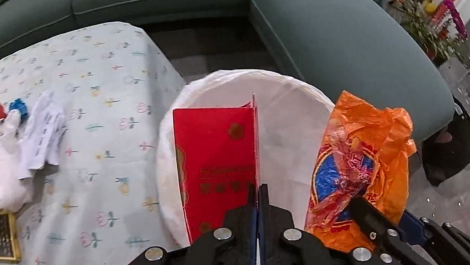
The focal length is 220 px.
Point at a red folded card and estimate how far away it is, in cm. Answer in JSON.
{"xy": [218, 176], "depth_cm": 12.4}
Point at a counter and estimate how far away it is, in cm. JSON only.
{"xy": [106, 100], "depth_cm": 22.6}
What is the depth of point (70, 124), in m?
0.196
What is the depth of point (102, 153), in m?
0.195
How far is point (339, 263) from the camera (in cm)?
6.8
